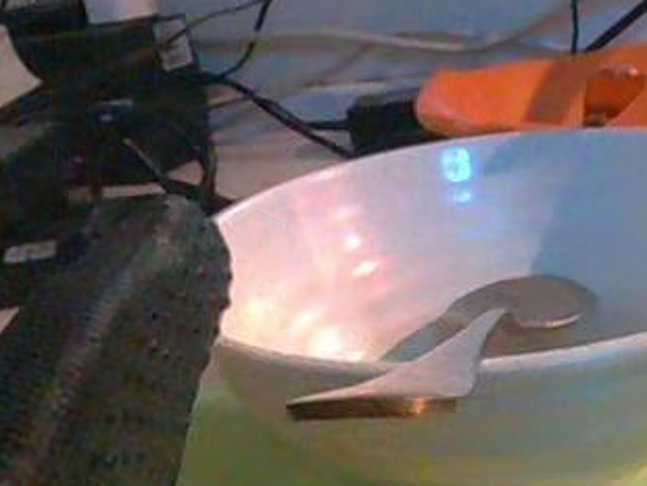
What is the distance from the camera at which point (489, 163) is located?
0.919ft

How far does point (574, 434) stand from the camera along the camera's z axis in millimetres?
141

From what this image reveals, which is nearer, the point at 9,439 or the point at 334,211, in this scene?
the point at 9,439

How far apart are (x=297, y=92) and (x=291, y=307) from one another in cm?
40.6

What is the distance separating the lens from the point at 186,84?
60.8cm

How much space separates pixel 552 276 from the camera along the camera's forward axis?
0.258 meters

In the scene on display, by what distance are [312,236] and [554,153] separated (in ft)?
0.279

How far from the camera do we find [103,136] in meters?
0.566

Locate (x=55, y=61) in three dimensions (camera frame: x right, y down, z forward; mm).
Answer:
(-177, -121, 573)

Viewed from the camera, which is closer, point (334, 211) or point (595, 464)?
point (595, 464)

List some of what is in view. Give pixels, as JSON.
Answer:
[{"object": "metal spoon", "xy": [453, 349]}]

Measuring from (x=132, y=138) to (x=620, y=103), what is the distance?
0.368 metres

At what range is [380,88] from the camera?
23.61 inches

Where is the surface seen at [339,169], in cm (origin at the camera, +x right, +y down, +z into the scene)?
(0.5, -2.4, 27.5)

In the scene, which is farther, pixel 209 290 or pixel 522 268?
pixel 522 268

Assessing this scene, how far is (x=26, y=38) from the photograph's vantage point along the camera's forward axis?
0.578 meters

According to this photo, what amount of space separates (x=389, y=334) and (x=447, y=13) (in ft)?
1.189

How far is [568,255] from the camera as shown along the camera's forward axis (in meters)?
0.258
